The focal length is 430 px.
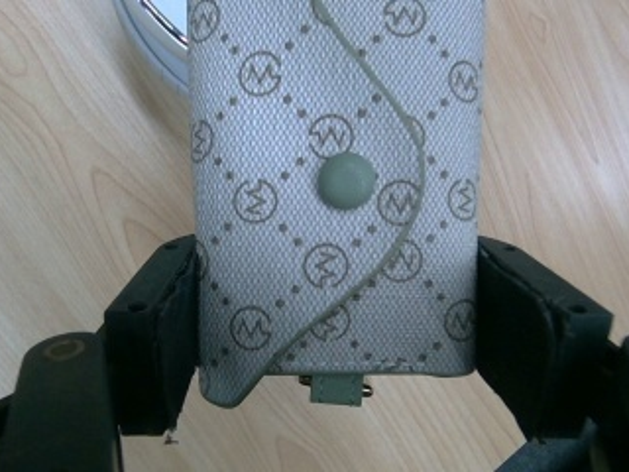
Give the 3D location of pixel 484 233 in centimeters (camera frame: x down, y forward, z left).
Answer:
(-0.2, 28.1, -11.0)

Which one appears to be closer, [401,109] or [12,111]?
[401,109]

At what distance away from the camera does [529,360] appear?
0.074 metres

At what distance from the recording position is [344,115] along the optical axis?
0.079 m

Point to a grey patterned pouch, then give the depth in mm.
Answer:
(339,187), 79 mm

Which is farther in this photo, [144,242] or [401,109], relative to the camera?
[144,242]

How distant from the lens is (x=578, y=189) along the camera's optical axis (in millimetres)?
304

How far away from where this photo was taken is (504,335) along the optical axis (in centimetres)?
8.1

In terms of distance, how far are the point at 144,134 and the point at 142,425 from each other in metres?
0.173

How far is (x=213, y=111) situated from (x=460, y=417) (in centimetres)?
27.6

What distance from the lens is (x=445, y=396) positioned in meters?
0.280

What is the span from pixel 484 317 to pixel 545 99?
25.9 centimetres

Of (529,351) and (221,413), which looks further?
(221,413)

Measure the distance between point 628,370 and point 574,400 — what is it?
1.1cm

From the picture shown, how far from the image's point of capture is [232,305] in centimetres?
8.3

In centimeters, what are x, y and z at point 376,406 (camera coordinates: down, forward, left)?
(10.4, 26.3, -3.8)

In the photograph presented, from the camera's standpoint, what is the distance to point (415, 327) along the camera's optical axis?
0.085 metres

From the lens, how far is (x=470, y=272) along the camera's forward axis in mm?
86
